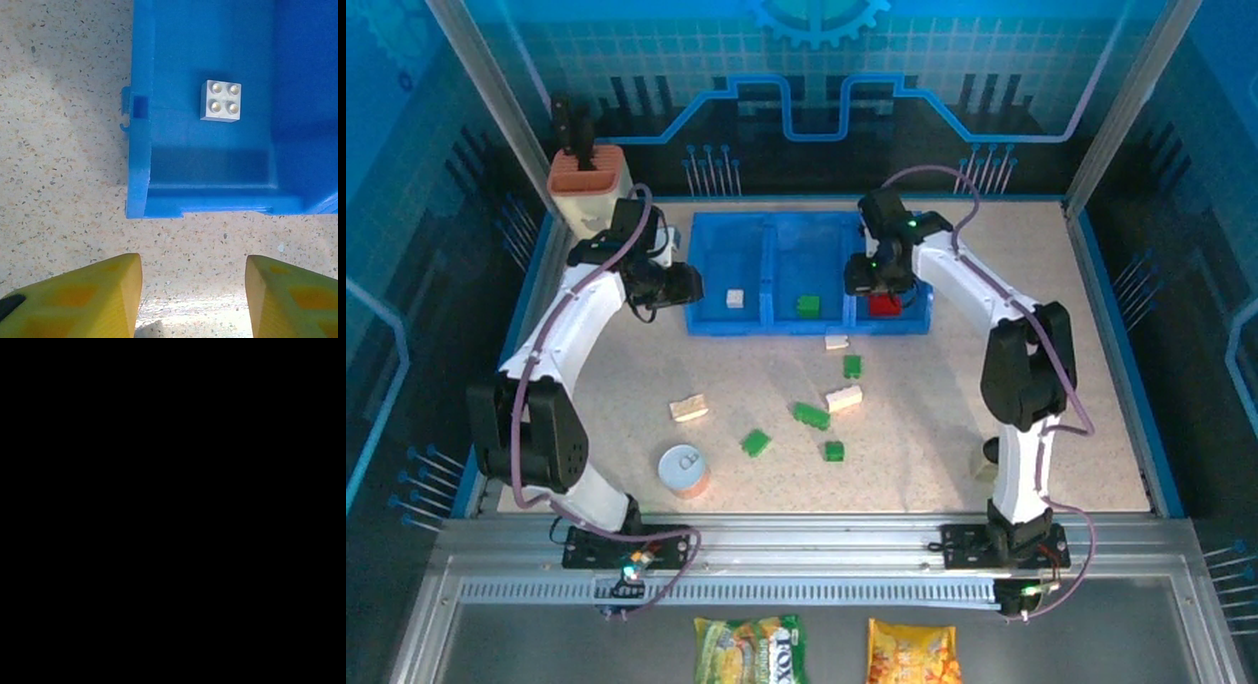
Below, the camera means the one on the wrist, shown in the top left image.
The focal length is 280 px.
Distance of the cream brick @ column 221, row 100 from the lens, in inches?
Approx. 9.2 inches
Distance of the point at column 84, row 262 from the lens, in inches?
Approx. 9.5 inches
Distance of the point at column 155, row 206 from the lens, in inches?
Approx. 7.6 inches
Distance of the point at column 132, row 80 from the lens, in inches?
Approx. 5.4 inches
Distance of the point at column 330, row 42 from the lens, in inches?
Approx. 7.7 inches
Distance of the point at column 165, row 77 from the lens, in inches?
Approx. 9.6 inches
